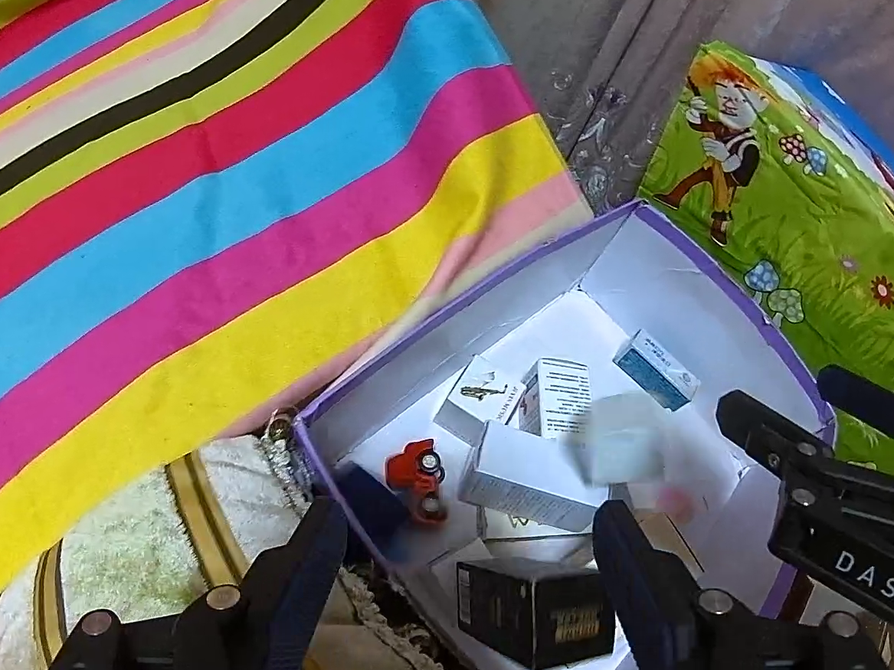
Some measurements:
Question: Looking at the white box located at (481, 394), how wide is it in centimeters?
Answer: 4.0 cm

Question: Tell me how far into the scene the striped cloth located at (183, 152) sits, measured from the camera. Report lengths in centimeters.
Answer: 23.8 cm

